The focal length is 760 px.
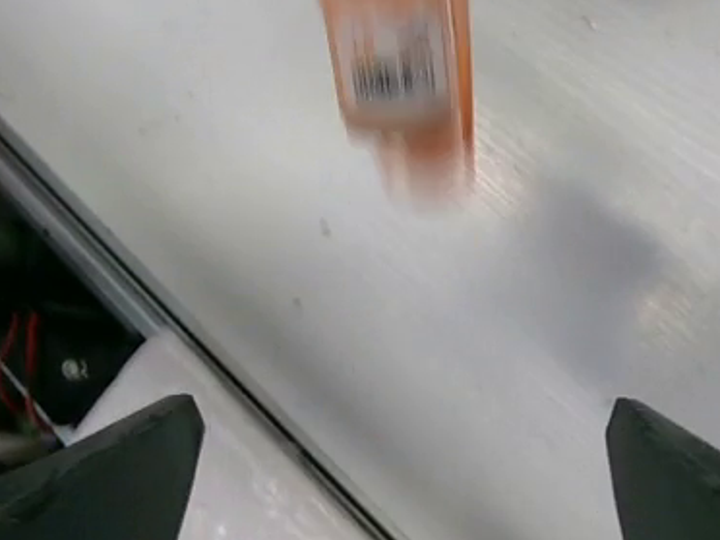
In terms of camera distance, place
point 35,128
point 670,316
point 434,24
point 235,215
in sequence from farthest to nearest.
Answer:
point 35,128, point 235,215, point 670,316, point 434,24

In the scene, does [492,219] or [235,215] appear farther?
[235,215]

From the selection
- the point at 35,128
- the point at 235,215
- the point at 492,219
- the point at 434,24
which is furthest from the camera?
the point at 35,128

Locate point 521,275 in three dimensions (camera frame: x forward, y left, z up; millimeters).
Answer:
(345, -74, -3)

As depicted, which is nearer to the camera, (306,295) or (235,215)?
(306,295)

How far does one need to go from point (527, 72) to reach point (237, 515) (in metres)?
0.26

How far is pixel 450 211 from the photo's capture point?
1.195 feet

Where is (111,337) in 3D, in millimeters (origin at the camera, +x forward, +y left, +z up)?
(427, 135, -38)

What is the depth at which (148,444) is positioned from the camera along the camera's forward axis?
0.419 feet

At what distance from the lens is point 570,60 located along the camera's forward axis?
353 mm

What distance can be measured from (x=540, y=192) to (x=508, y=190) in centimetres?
1.6

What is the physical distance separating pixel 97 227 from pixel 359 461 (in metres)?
0.21

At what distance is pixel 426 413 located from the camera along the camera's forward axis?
0.35 meters

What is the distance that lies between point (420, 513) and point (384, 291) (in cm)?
10.7

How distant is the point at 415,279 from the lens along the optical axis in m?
0.37

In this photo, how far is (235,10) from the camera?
0.44m

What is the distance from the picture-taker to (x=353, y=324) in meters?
0.38

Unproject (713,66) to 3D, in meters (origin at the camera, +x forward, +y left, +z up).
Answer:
(0.326, -0.155, 0.090)

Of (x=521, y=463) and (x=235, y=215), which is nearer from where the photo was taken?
(x=521, y=463)

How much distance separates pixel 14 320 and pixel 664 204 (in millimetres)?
354

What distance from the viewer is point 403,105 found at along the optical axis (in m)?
0.12

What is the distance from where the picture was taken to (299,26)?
1.368 feet

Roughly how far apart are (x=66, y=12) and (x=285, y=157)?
188mm
